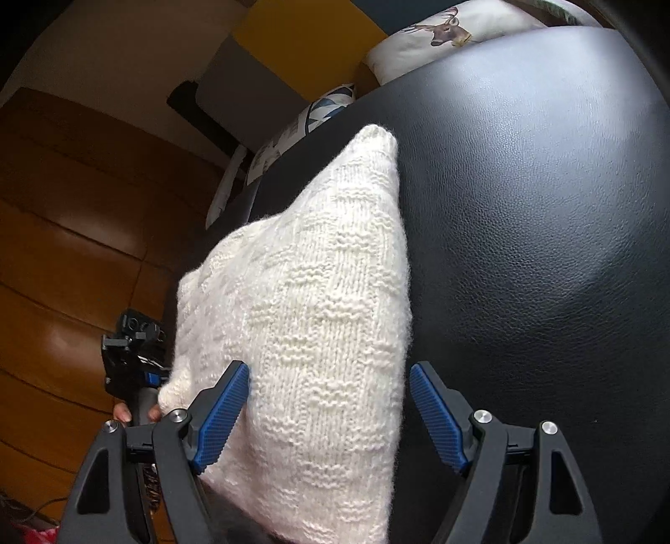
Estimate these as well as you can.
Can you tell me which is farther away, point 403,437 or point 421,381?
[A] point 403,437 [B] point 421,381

[A]

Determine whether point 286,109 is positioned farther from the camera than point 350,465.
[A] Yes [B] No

[A]

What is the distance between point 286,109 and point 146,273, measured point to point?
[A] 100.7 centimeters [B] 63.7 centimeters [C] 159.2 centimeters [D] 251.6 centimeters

[A]

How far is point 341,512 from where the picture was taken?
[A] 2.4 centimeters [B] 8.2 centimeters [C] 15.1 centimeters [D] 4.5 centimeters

[B]

